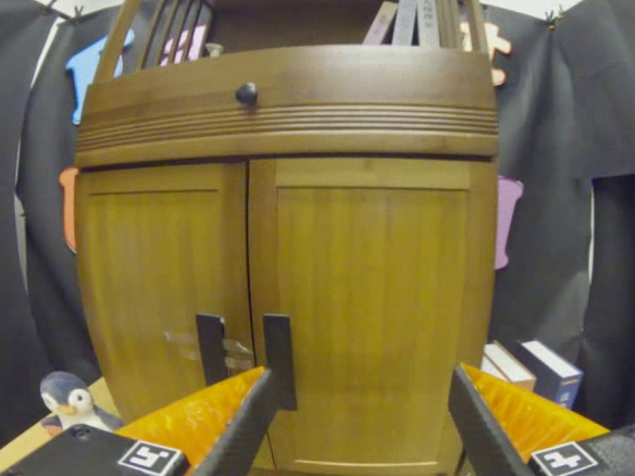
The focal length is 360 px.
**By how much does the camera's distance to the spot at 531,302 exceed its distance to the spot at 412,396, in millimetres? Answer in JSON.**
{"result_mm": 546}

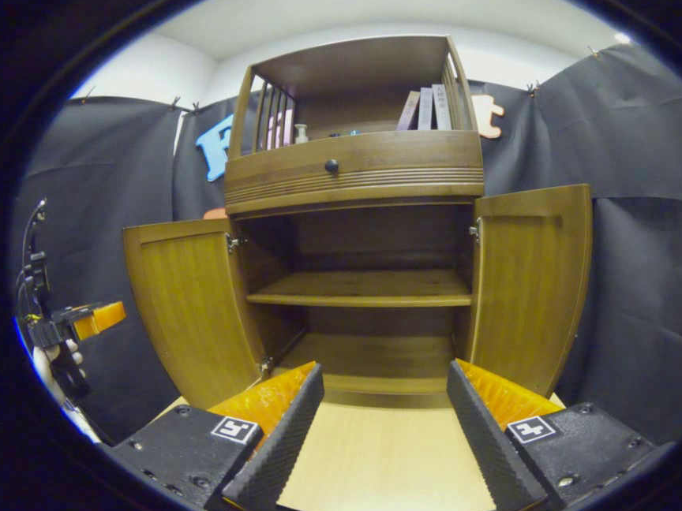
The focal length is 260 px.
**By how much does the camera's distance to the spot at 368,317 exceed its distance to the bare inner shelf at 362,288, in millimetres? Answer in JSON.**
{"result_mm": 273}

